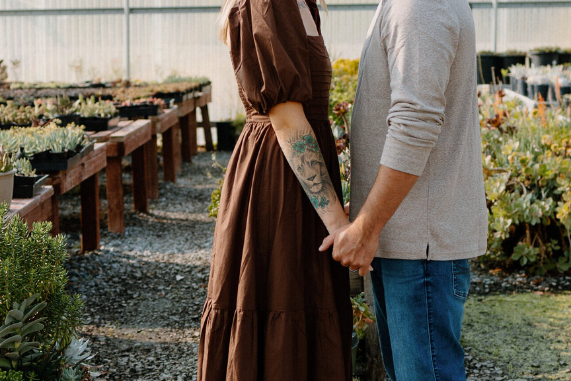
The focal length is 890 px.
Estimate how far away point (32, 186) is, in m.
3.686
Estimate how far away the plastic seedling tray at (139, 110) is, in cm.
638.7
